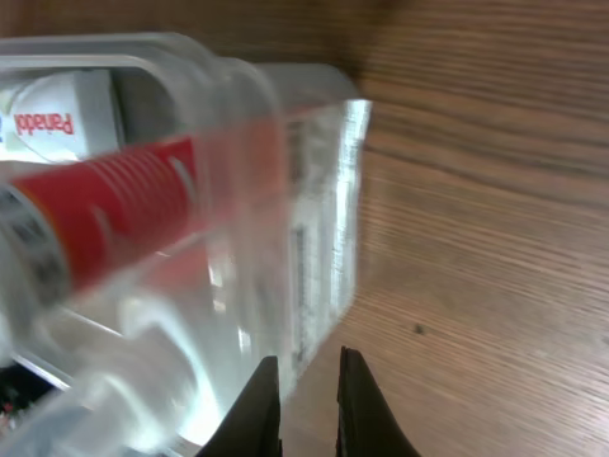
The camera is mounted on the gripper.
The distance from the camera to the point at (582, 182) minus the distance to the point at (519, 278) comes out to -2.1 cm.
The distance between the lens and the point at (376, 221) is 18.3 cm.
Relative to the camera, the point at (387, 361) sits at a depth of 20.7 cm.
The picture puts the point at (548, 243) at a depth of 15.2 cm.
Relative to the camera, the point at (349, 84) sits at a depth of 16.5 cm.
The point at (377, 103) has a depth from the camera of 16.5 cm.
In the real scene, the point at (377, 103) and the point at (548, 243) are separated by 8.3 cm, point to point.
